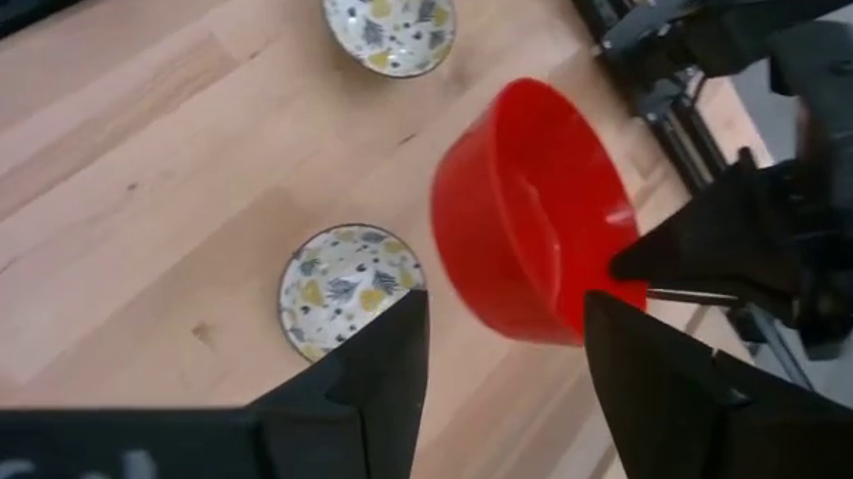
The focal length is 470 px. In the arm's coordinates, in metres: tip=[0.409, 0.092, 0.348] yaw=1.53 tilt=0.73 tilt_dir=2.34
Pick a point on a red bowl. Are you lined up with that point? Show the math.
Red bowl: pixel (531, 207)
Spot straight below the gripper: (256, 306)
Error right in the picture ≈ 0.097 m
Error up in the picture ≈ 0.054 m
Picture right, in the arm's axes = (cos(yaw), sin(yaw)) = (cos(1.53), sin(1.53)) = (0.041, 0.999)
Picture up, in the arm's axes = (-sin(yaw), cos(yaw)) = (-0.999, 0.041)
Move = error right × picture right + error up × picture up = 0.097 × (0.041, 0.999) + 0.054 × (-0.999, 0.041) = (-0.050, 0.099) m
Goal = tip + move = (0.409, 0.092) + (-0.050, 0.099) = (0.359, 0.191) m
Distance to move = √((-0.050)² + 0.099²) = 0.111 m
Lined up (within 0.02 m)? 0.111 ≥ 0.02, so no
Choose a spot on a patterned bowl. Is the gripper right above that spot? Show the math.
Patterned bowl: pixel (390, 15)
Spot straight below the gripper: (256, 306)
Error right in the picture ≈ 0.096 m
Error up in the picture ≈ 0.277 m
Picture right, in the arm's axes = (cos(yaw), sin(yaw)) = (cos(1.53), sin(1.53)) = (0.041, 0.999)
Picture up, in the arm's axes = (-sin(yaw), cos(yaw)) = (-0.999, 0.041)
Move = error right × picture right + error up × picture up = 0.096 × (0.041, 0.999) + 0.277 × (-0.999, 0.041) = (-0.273, 0.107) m
Goal = tip + move = (0.409, 0.092) + (-0.273, 0.107) = (0.136, 0.199) m
Distance to move = √((-0.273)² + 0.107²) = 0.293 m
Lined up (within 0.02 m)? 0.293 ≥ 0.02, so no
